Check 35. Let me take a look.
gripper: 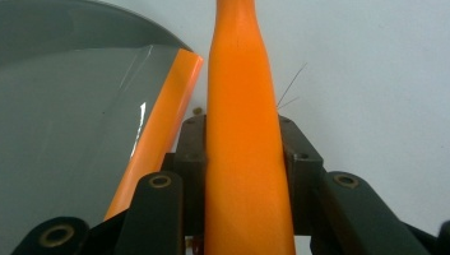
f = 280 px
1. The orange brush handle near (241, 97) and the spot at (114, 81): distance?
11.2 cm
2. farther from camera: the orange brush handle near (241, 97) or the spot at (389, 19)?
the spot at (389, 19)
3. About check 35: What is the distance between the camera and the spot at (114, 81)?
17.2 cm
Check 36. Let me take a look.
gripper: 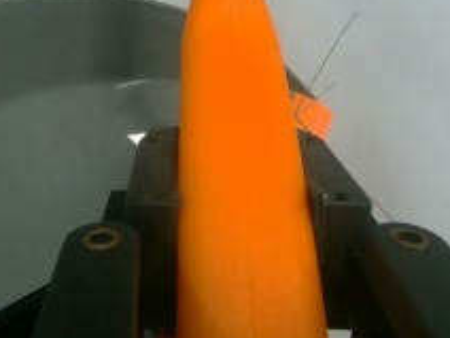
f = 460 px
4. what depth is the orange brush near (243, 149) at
8.6 cm
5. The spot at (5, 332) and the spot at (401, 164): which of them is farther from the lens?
the spot at (401, 164)
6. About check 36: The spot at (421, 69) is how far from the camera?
20.1 cm
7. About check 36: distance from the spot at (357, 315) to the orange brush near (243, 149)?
3.4 cm
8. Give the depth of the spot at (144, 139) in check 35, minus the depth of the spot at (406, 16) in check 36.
-6.8 cm
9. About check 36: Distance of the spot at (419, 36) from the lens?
21.0 cm
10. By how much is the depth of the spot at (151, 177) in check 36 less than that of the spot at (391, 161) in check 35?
7.2 cm
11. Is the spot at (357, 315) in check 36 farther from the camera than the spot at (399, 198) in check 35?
no
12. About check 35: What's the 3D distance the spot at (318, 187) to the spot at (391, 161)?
10.6 cm
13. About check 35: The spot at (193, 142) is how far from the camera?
8.8 cm
